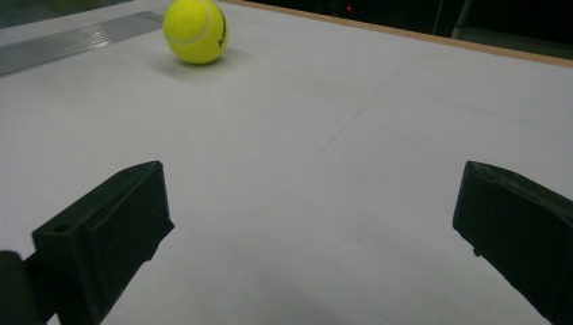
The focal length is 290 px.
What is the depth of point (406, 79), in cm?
29.5
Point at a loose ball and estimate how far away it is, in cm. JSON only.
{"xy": [196, 30], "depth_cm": 28.1}
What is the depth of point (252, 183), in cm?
18.5
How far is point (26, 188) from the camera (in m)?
0.180
